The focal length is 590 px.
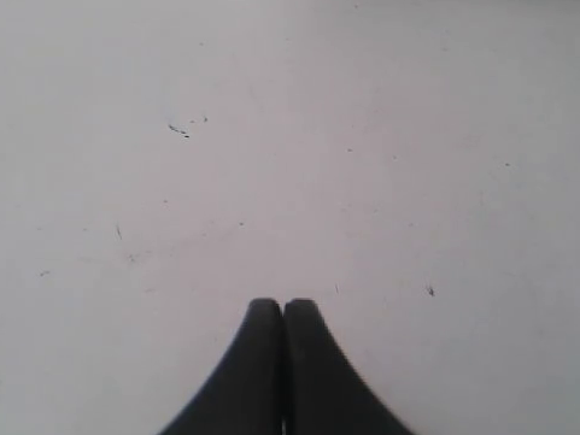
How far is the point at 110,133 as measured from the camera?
30.0 cm

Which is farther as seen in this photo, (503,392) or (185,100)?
(185,100)

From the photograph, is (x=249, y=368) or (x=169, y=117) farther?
(x=169, y=117)

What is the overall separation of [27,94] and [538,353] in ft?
0.906

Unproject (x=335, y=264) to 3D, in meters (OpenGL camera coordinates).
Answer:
(0.020, -0.020, -0.260)

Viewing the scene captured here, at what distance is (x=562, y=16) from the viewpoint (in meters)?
0.414

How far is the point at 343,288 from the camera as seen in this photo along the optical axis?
0.252m

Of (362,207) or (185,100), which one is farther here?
(185,100)

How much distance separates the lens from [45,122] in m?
0.301

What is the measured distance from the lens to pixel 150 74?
334 millimetres

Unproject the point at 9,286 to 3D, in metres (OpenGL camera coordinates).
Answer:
(-0.112, -0.027, -0.238)

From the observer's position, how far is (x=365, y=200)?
11.26 inches

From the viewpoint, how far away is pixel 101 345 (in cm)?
22.6

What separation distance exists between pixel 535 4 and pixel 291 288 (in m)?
0.305

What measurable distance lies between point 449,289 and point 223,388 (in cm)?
19.0

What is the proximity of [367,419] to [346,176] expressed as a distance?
0.224m

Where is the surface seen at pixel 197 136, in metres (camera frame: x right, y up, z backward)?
(-0.048, 0.042, -0.304)

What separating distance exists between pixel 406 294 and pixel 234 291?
7.2 centimetres

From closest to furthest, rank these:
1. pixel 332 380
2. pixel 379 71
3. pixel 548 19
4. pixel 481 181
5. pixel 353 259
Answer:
pixel 332 380
pixel 353 259
pixel 481 181
pixel 379 71
pixel 548 19

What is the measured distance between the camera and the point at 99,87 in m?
0.322

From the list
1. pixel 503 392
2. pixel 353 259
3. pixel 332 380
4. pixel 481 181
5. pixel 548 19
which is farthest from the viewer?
pixel 548 19

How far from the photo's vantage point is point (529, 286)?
263 millimetres

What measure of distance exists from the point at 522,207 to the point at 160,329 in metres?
0.180
